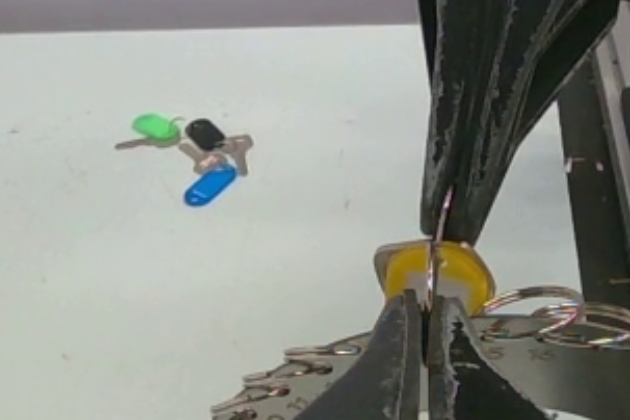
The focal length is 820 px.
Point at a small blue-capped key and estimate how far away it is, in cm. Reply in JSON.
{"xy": [211, 184], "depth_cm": 62.5}
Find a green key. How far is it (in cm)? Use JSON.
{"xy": [150, 123], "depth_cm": 69.3}
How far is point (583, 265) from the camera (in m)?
0.56
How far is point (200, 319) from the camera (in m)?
0.53
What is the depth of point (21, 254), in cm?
57.9
